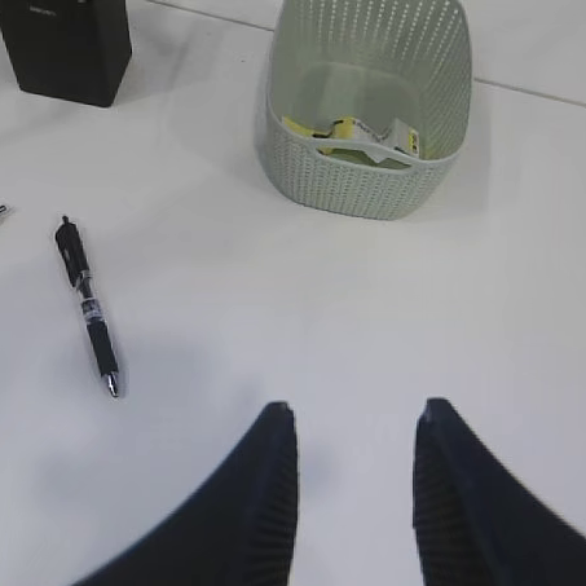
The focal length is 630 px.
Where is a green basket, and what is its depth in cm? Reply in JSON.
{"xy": [364, 181], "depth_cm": 46.4}
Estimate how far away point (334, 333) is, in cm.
46.6
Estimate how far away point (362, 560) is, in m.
0.392
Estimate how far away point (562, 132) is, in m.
0.619
